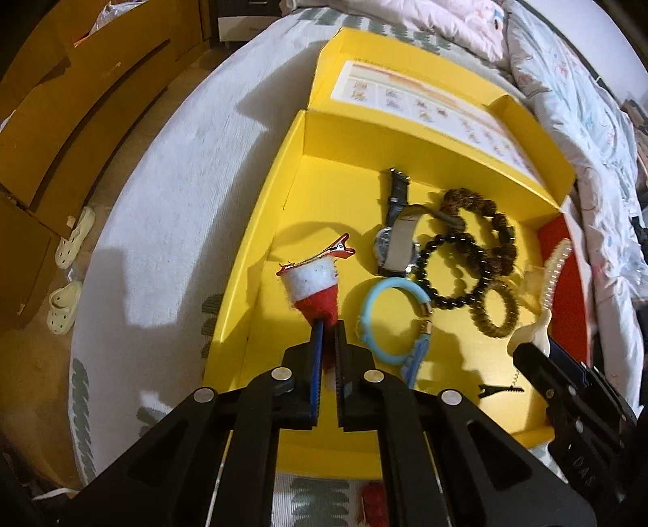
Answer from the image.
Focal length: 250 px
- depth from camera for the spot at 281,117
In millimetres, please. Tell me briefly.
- The depth of the spot at 281,117 is 229 mm.
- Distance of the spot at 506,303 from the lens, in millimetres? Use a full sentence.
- The distance from the camera to the spot at 506,303 comes out to 195 mm.
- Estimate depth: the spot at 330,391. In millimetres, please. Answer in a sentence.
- From the lens, the spot at 330,391 is about 153 mm away.
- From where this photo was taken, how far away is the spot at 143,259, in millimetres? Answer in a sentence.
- As far as I can tell, the spot at 143,259 is 172 mm from the camera.
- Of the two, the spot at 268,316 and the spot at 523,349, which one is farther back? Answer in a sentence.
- Of the spot at 268,316 and the spot at 523,349, the more distant from the viewpoint is the spot at 268,316.
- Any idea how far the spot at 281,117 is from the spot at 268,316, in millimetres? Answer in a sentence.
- As the crow flies, the spot at 281,117 to the spot at 268,316 is 200 mm.
